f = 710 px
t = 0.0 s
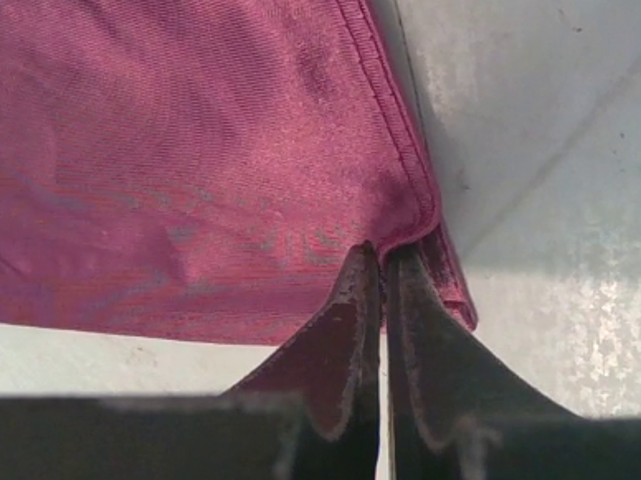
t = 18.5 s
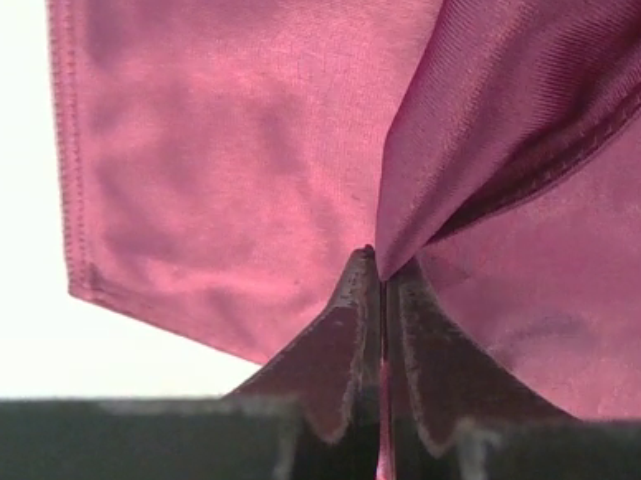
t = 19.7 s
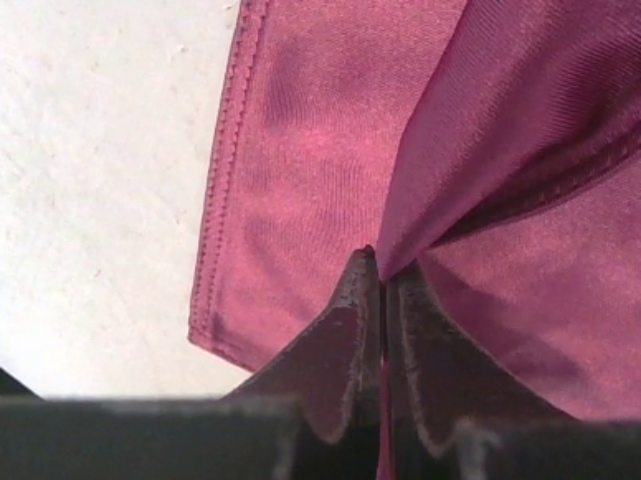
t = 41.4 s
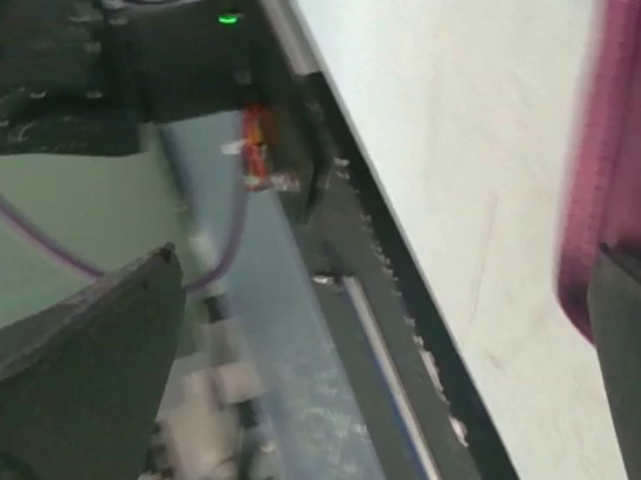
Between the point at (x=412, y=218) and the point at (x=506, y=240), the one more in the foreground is the point at (x=506, y=240).
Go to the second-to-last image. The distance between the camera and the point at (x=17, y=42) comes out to 0.205m.
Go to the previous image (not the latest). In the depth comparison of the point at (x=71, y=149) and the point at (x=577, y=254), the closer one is the point at (x=577, y=254).
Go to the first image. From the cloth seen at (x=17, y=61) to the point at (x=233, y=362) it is 0.103m.
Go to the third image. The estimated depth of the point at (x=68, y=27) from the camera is 0.192m.
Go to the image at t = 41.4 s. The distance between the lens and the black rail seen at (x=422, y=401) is 0.307m.
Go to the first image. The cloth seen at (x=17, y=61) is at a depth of 0.177m.
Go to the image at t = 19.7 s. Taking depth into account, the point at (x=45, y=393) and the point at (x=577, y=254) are 0.271m apart.
